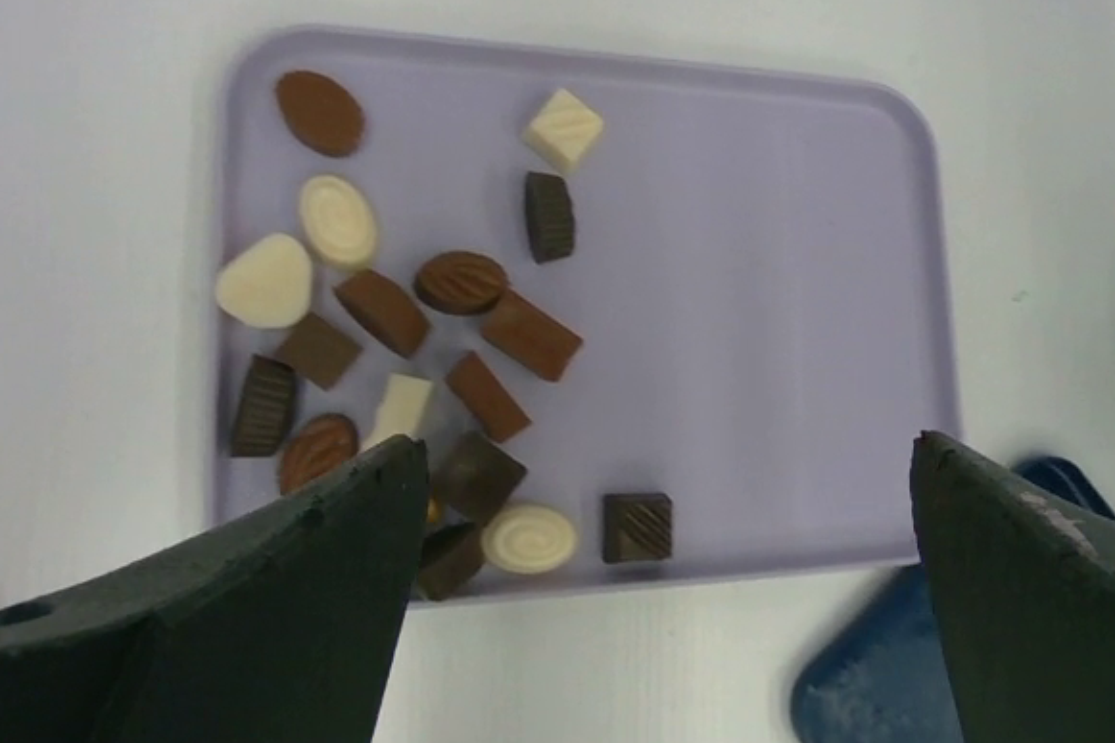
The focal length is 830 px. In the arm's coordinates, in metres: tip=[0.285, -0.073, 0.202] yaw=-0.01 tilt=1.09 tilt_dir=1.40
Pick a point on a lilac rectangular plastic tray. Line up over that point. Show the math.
Lilac rectangular plastic tray: at (745, 288)
Spot straight below the gripper: (532, 472)
Error right in the picture ≈ 0.091 m
Error up in the picture ≈ 0.080 m
Picture right, in the arm's axes = (cos(yaw), sin(yaw)) = (cos(-0.01), sin(-0.01)) = (1.000, -0.010)
Picture up, in the arm's axes = (-sin(yaw), cos(yaw)) = (0.010, 1.000)
Move = error right * picture right + error up * picture up = 0.091 * (1.000, -0.010) + 0.080 * (0.010, 1.000) = (0.092, 0.079) m
Goal = tip + move = (0.285, -0.073) + (0.092, 0.079) = (0.377, 0.006) m
Distance to move = sqrt(0.092^2 + 0.079^2) = 0.121 m
Lined up to begin with (within 0.02 m)? 0.121 >= 0.02, so no
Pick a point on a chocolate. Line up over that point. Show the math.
Chocolate: at (373, 298)
Spot straight below the gripper: (532, 472)
Error right in the picture ≈ -0.062 m
Error up in the picture ≈ 0.062 m
Picture right, in the arm's axes = (cos(yaw), sin(yaw)) = (cos(-0.01), sin(-0.01)) = (1.000, -0.010)
Picture up, in the arm's axes = (-sin(yaw), cos(yaw)) = (0.010, 1.000)
Move = error right * picture right + error up * picture up = -0.062 * (1.000, -0.010) + 0.062 * (0.010, 1.000) = (-0.061, 0.063) m
Goal = tip + move = (0.285, -0.073) + (-0.061, 0.063) = (0.224, -0.010) m
Distance to move = sqrt((-0.061)^2 + 0.063^2) = 0.088 m
Lined up to begin with (within 0.02 m)? 0.088 >= 0.02, so no
